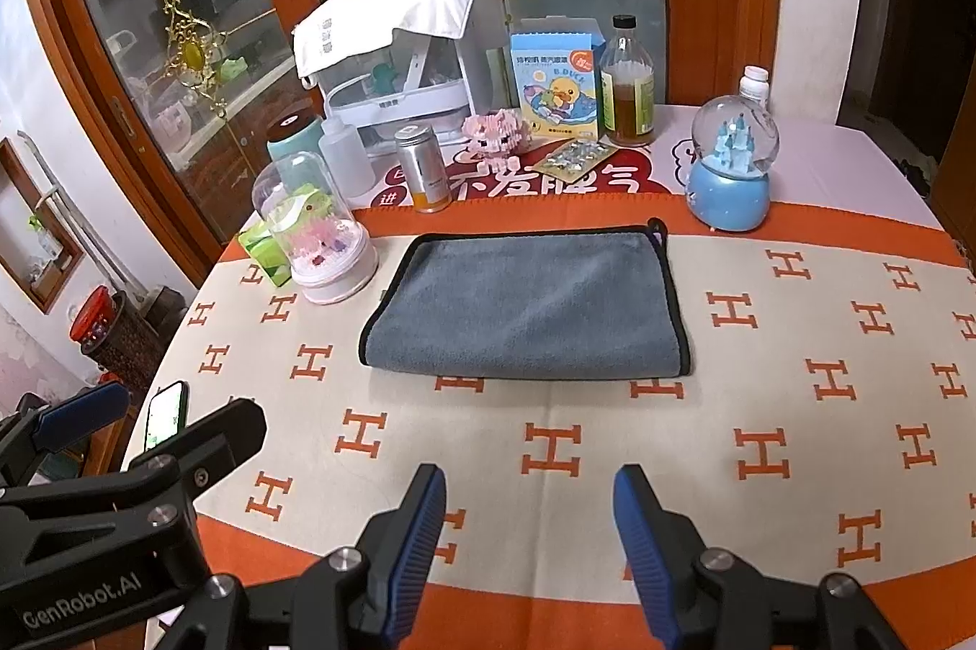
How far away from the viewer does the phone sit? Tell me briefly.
Roughly 0.423 m.
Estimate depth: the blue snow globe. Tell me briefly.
Roughly 0.384 m.
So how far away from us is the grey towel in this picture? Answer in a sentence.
It's roughly 0.415 m from the lens.
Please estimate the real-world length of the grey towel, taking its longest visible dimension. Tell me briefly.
Roughly 0.299 m at its longest.
